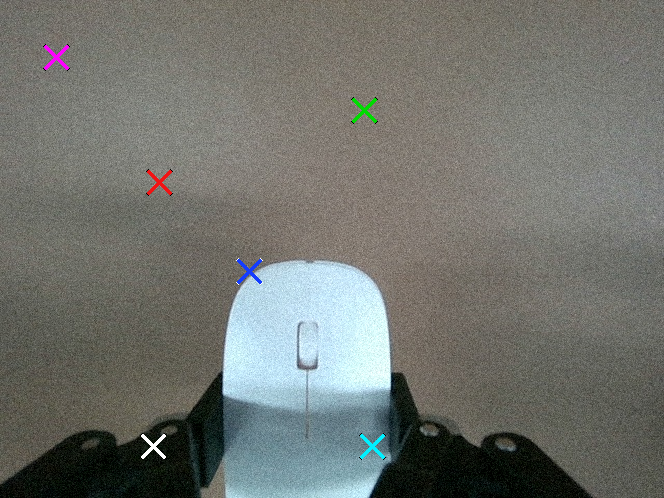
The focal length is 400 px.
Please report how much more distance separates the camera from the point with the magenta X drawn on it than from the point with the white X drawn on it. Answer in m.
~0.18 m
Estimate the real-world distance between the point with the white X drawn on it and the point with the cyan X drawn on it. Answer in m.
~0.07 m
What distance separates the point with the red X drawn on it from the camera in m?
~0.29 m
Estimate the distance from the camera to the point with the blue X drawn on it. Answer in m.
~0.29 m
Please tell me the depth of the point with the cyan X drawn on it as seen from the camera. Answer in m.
~0.14 m
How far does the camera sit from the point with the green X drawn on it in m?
~0.27 m
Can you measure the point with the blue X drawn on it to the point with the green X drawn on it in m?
~0.14 m
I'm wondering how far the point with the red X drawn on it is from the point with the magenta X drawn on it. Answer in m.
~0.12 m
